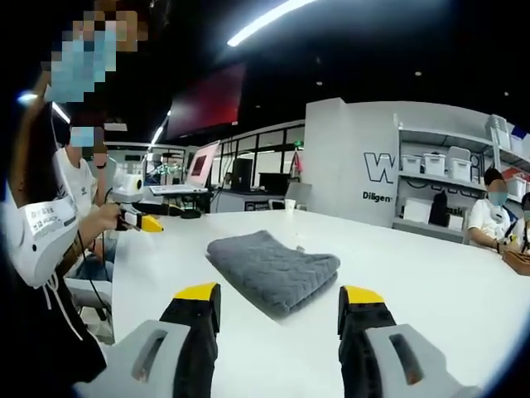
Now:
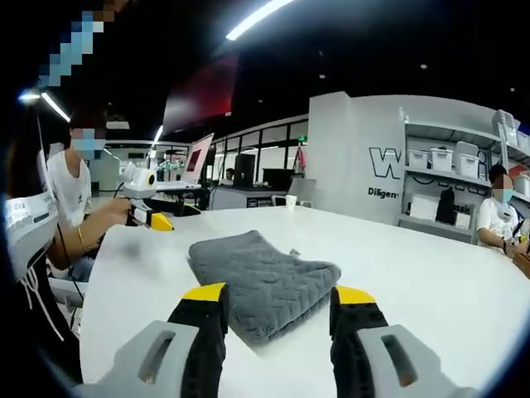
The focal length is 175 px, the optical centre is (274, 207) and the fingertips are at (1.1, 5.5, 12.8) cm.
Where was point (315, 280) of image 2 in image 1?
[321, 267]
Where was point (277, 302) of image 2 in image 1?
[293, 282]
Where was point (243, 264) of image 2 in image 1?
[259, 257]
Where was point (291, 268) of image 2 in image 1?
[300, 259]
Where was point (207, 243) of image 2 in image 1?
[224, 241]
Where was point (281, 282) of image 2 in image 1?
[293, 269]
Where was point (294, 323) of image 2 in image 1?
[306, 301]
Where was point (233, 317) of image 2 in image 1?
[259, 297]
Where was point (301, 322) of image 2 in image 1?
[311, 301]
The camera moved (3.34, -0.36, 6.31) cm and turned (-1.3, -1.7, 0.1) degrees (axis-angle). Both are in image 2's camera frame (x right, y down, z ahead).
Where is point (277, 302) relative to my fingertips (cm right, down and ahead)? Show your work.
Match in image 1: (293, 282)
Lens distortion: too large to triangulate
Estimated depth ~ 19.0 cm
Right of the camera ~ 0.4 cm
Down from the camera ~ 11.6 cm
From the fingertips = (right, down, depth) - fingertips = (0.4, 11.6, 19.0) - (1.1, 5.5, 12.8) = (-0.7, 6.1, 6.2) cm
Would closing now pinch that exact spot? no
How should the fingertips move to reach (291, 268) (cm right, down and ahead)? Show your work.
Match in image 1: (300, 259)
Lens distortion: small
Corrected for the turn = (300, 259) rotated by (1.3, 1.7, -0.1) degrees = (305, 255)
Disparity in x = 305 - 291 = 14 px
Pixels from centre = 305 - 274 = 31 px
Depth = (focal length * move right - pixels from centre * move ahead) / disparity = (175 * 3.34 - 31 * 6.31) / 14 = (584.5 - 195.61) / 14 = 388.89 / 14 = 27.8 cm
Right of the camera ~ 2.9 cm
Down from the camera ~ 10.2 cm
From the fingertips = (right, down, depth) - fingertips = (2.9, 10.2, 27.8) - (1.1, 5.5, 12.8) = (1.8, 4.7, 15.0) cm
Would closing now pinch that exact spot? no
